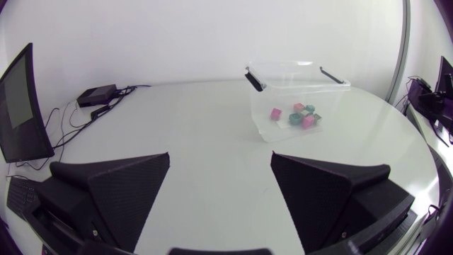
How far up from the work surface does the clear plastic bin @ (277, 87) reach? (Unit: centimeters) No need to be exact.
18
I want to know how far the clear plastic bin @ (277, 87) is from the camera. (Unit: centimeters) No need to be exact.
31
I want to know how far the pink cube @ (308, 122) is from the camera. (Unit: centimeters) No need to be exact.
42
